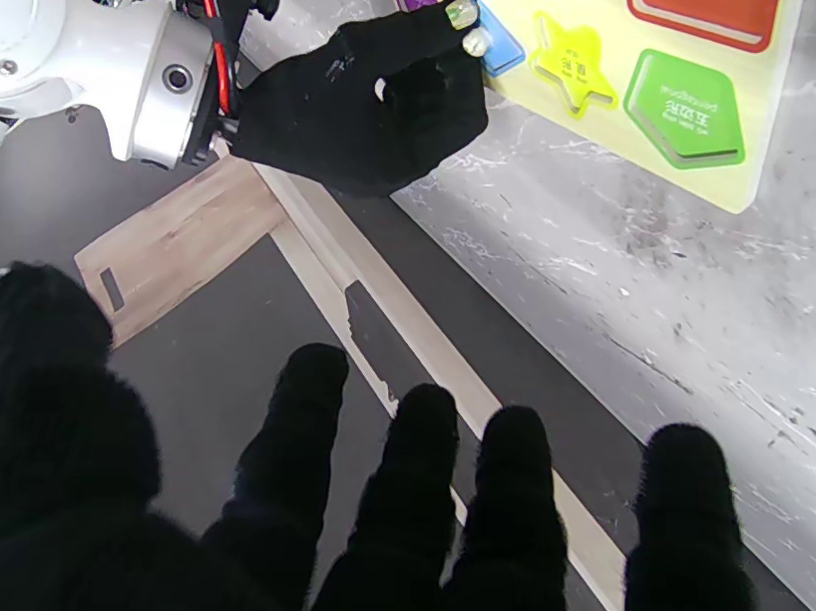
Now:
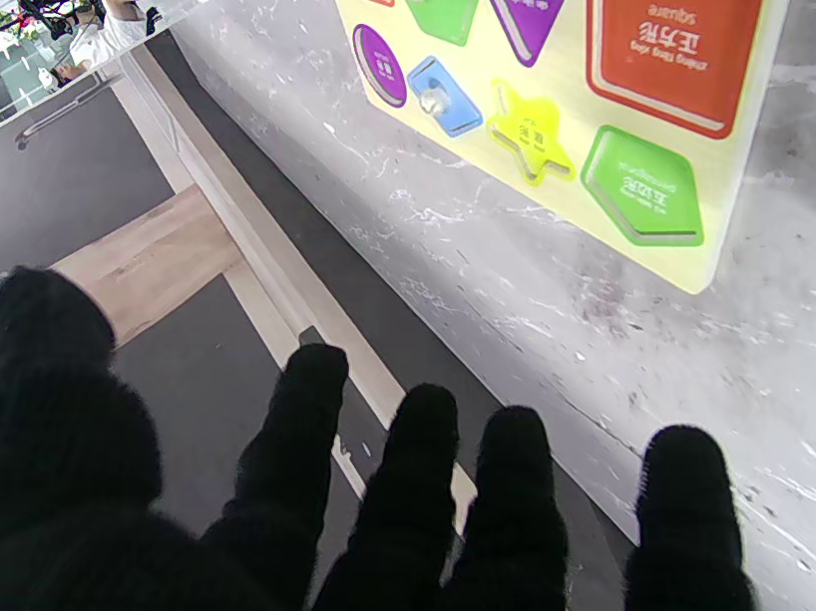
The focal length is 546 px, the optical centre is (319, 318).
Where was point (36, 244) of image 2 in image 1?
[94, 211]
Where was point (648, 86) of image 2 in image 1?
[688, 5]
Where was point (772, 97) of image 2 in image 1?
[809, 5]
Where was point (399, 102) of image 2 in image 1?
hidden
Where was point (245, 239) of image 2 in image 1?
[290, 198]
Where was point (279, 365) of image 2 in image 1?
[327, 319]
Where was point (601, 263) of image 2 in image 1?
[644, 193]
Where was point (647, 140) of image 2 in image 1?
[688, 60]
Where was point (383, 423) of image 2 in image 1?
[430, 371]
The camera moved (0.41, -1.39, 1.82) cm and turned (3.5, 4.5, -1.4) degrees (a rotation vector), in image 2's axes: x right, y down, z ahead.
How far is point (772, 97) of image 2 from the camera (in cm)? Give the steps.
Same point in image 1: (809, 5)
Lens distortion: too large to triangulate
Estimated depth ~ 13.4 cm
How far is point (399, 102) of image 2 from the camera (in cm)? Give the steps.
Same point in image 1: hidden, so can't triangulate
Estimated depth ~ 31.1 cm
